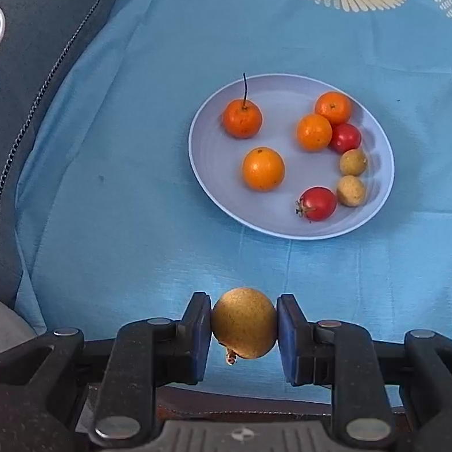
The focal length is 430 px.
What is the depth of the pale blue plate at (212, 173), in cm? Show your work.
Real size ≈ 19.2 cm
Opposite edges: (188, 157), (394, 157)
Size in the image = 394 - 188 = 206 px
Distance from the camera = focal length · real size / size in the image = 430 · 19.2 / 206 = 40.1 cm
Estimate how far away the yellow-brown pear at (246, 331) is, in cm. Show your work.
Real size ≈ 2.3 cm
Opposite edges: (238, 288), (251, 359)
Size in the image = √((251 - 238)² + (359 - 288)²) = 72 px
Distance from the camera = focal length · real size / size in the image = 430 · 2.3 / 72 = 13.7 cm
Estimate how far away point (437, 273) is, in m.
0.350
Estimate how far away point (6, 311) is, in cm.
28.0
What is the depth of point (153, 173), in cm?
37.9
